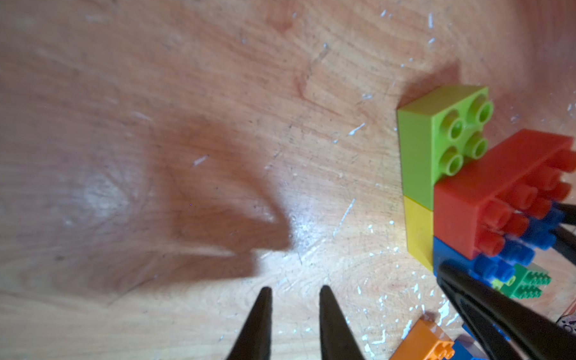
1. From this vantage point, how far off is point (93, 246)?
3.0 in
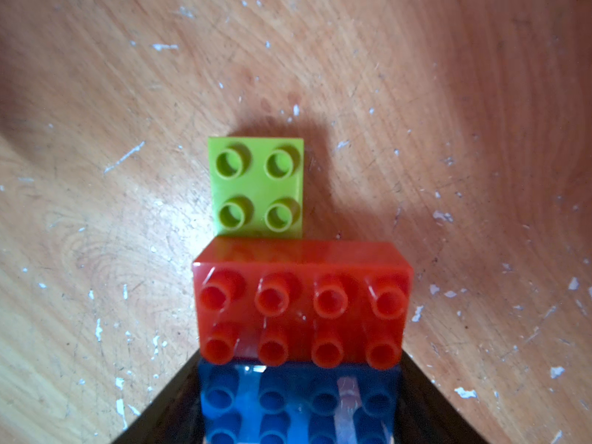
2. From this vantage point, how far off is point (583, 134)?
3.7 in
